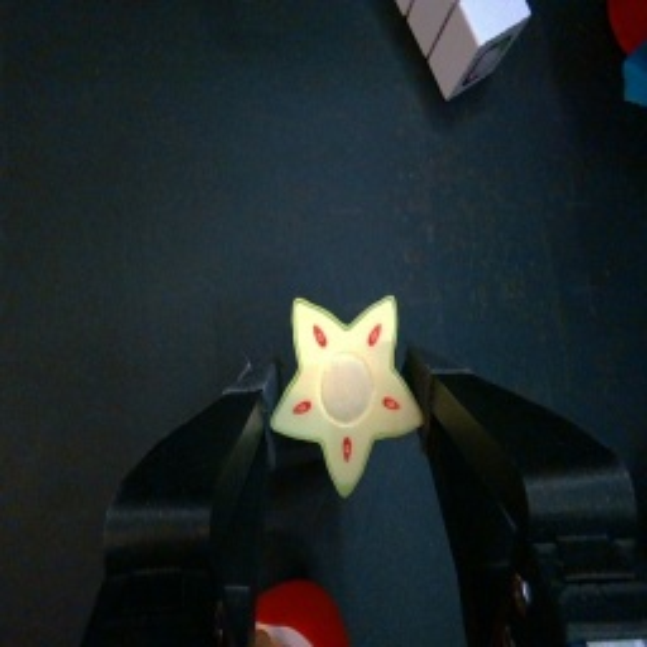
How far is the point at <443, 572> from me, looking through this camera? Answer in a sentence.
The estimated depth of the point at <443, 572> from the camera is 0.204 m.
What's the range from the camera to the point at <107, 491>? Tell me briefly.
The point at <107, 491> sits 0.183 m from the camera.
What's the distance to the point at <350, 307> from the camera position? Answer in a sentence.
The point at <350, 307> has a depth from the camera of 0.213 m.
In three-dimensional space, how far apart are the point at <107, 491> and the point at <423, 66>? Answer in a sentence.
From the point at <107, 491> to the point at <423, 66> it is 0.247 m.
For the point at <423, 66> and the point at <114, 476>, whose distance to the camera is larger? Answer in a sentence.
Of the point at <423, 66> and the point at <114, 476>, the one farther from the camera is the point at <423, 66>.
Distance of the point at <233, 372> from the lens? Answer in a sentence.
The camera sees the point at <233, 372> at a depth of 0.200 m.
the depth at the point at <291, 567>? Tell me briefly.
The camera depth at the point at <291, 567> is 0.193 m.
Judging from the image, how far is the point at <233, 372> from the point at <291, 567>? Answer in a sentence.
Measured in 3D, the distance from the point at <233, 372> to the point at <291, 567> is 0.077 m.
